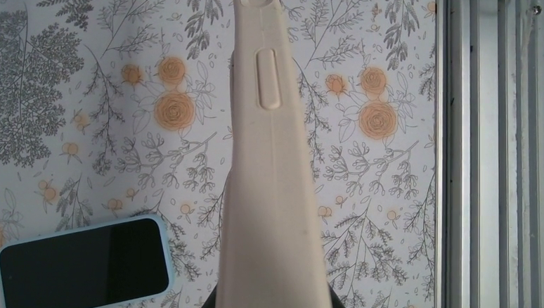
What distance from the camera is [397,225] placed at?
0.303m

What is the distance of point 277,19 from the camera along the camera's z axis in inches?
2.65

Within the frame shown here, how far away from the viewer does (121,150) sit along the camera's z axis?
29.2cm

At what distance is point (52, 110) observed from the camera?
291 mm

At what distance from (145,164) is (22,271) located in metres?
0.144

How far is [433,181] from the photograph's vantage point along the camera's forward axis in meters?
0.309

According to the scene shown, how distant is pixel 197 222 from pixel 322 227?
0.122m

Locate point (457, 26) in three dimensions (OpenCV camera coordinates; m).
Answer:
(0.194, -0.133, 0.321)

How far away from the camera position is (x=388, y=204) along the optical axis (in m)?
0.304

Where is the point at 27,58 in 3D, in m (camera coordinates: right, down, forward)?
(-0.240, -0.094, 0.293)

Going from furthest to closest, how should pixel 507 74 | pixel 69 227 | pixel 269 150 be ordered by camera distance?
pixel 507 74 → pixel 69 227 → pixel 269 150

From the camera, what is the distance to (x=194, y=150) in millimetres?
296

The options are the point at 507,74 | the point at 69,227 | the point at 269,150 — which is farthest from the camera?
the point at 507,74

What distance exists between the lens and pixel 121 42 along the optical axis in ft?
0.983

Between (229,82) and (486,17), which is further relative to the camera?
(486,17)

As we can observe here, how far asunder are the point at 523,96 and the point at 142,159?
39.1cm

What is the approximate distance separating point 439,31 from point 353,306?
294 mm

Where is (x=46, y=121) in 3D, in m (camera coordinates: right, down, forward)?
(-0.219, -0.032, 0.290)

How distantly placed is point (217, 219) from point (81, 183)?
0.445 ft

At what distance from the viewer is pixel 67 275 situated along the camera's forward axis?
26.9cm

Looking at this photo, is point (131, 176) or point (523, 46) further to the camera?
point (523, 46)

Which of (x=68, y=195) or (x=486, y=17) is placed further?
(x=486, y=17)

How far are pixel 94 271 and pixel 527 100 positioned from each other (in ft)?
1.500
